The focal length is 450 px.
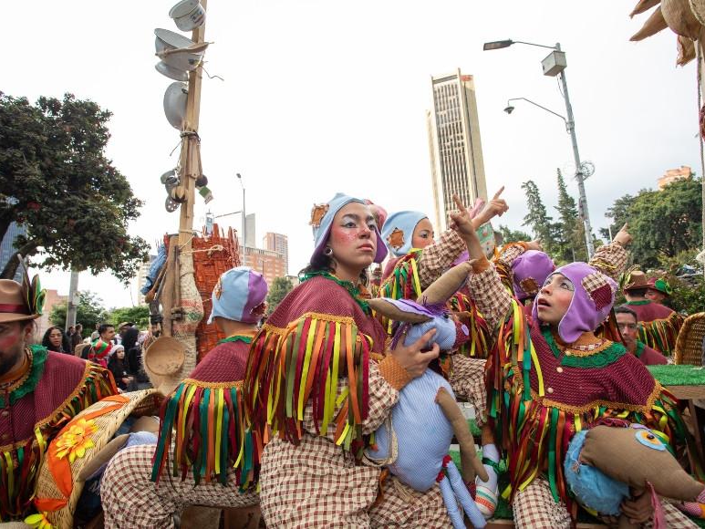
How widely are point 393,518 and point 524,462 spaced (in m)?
0.84

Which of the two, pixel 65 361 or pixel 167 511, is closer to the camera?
pixel 167 511

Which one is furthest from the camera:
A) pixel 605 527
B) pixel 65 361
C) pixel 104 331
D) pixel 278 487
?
pixel 104 331

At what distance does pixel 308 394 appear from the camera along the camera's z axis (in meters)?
1.52

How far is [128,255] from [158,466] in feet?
49.5

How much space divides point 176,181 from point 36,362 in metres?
3.01

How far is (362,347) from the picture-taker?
5.08 ft

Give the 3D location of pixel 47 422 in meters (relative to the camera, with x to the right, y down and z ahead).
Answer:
(-1.73, 0.90, 2.53)

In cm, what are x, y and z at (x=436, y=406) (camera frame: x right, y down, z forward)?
(30, 51, 160)

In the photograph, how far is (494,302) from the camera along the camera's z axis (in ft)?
7.71

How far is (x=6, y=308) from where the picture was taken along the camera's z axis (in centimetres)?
238

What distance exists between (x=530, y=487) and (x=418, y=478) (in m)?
0.80

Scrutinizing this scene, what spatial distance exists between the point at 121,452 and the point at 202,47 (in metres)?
4.69

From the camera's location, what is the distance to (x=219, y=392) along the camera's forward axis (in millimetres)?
2129

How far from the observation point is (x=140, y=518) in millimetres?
2033

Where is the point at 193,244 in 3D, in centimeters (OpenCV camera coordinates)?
(-170, -21, 478)

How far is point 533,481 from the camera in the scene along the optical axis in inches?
82.5

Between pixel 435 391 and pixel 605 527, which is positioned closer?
pixel 435 391

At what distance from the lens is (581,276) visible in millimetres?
2219

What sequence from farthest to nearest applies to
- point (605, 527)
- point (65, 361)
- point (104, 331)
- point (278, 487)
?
1. point (104, 331)
2. point (65, 361)
3. point (605, 527)
4. point (278, 487)

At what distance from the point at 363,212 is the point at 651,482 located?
59.8 inches

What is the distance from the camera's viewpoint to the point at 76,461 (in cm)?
220

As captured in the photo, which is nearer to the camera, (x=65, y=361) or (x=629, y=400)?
(x=629, y=400)
